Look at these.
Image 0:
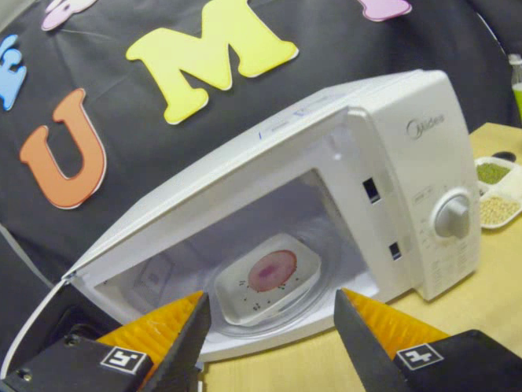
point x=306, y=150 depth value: 17cm
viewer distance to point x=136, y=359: 6cm
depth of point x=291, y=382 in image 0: 22cm
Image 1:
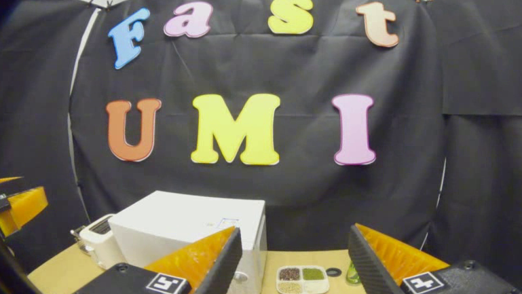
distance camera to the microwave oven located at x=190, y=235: 48cm
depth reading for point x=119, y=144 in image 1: 92cm
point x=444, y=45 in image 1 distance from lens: 63cm
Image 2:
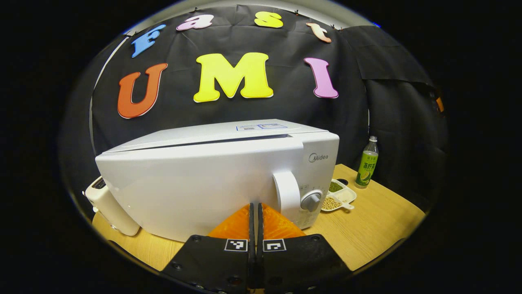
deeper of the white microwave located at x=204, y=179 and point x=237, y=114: Point x=237, y=114
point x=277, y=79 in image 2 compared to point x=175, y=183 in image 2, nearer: Point x=175, y=183 in image 2
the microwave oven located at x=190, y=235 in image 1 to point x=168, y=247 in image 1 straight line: 8cm
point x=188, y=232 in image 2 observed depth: 14cm
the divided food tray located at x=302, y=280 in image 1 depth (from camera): 55cm
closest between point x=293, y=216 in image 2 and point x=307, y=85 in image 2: Point x=293, y=216 in image 2
